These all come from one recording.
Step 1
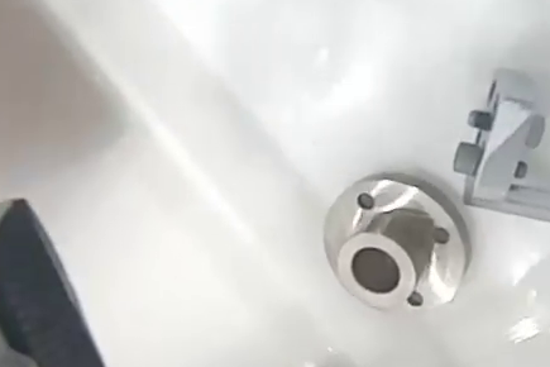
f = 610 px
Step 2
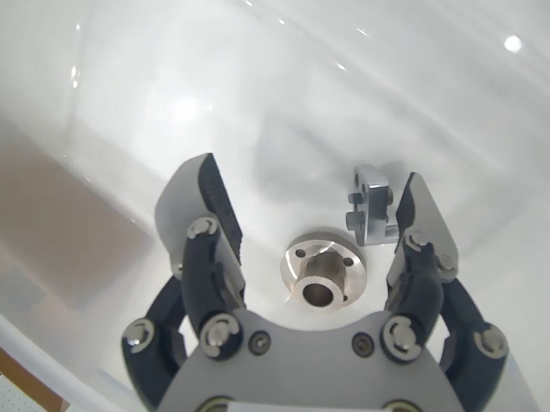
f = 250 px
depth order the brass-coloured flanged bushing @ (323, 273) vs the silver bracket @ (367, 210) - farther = the brass-coloured flanged bushing
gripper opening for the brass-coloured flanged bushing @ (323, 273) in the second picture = 6 cm
